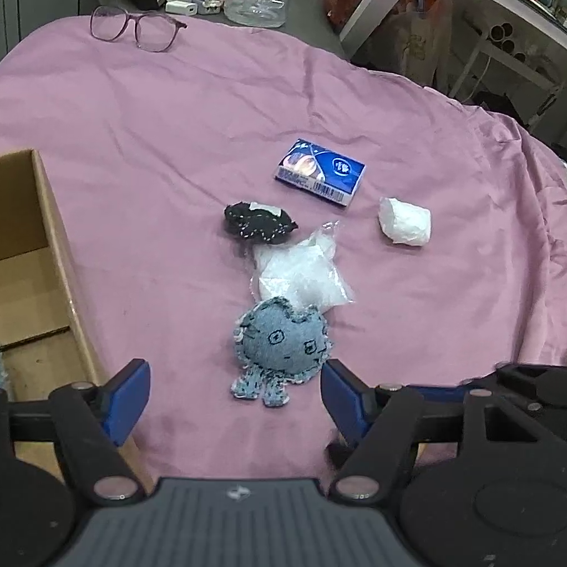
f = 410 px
If a visual-servo error is the black pouch's pixel position minus the white wad's, does the x part of that error point left or right?
(A) right
(B) left
Answer: B
In a horizontally flipped copy of this image, which side of the white wad would the black pouch be on, right or left?
(A) right
(B) left
Answer: A
